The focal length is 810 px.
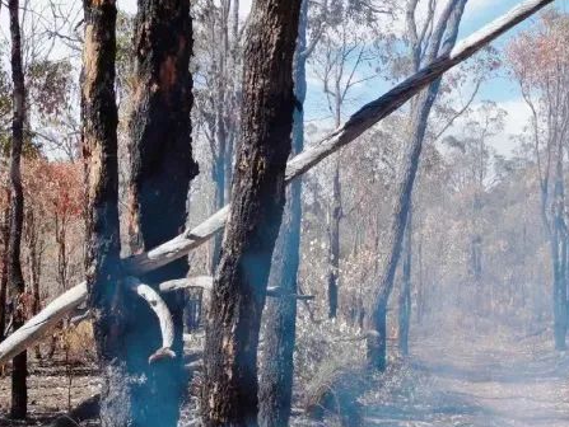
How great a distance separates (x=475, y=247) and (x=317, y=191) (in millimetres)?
16958

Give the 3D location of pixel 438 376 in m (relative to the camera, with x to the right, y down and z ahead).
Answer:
(3.59, 3.86, 18.91)

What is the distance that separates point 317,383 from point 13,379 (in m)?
4.27

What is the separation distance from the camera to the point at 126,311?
5.12m

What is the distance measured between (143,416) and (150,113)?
1996mm

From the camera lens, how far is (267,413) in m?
10.0

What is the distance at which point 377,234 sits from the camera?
3624 centimetres

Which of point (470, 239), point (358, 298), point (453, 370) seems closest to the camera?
point (453, 370)

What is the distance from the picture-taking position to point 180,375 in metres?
5.41

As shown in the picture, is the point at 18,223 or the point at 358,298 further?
the point at 358,298

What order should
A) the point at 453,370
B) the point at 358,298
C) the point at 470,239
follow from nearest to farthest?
the point at 453,370 < the point at 358,298 < the point at 470,239

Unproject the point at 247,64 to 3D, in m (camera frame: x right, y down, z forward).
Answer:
(-0.22, -0.84, 4.70)

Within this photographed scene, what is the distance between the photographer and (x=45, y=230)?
89.7 ft

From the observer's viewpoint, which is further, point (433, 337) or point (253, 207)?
point (433, 337)

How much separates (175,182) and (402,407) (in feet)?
29.1

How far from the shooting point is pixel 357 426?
7364mm

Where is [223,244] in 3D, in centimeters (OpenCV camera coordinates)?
(-37, 19, 479)

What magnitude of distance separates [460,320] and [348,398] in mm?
37781

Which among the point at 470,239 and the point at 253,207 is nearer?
the point at 253,207

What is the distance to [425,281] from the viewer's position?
5095 cm

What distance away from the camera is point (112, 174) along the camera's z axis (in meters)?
5.19

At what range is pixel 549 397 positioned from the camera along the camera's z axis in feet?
52.6

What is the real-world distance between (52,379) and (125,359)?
420 inches
